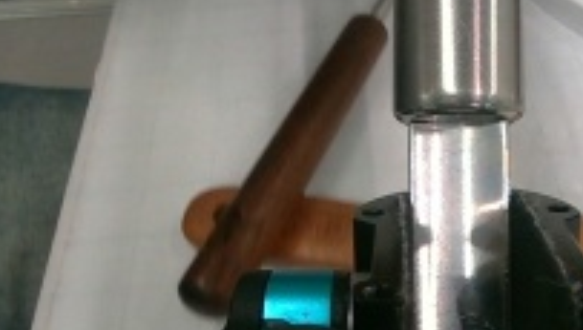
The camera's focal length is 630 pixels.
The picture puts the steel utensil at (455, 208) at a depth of 85 mm.
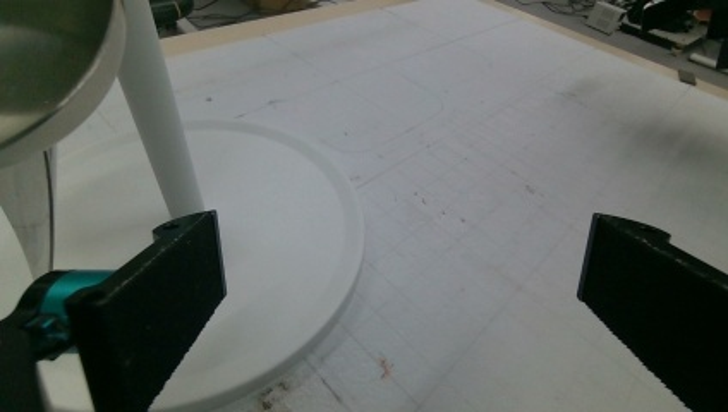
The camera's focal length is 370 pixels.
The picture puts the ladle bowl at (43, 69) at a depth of 111 mm.
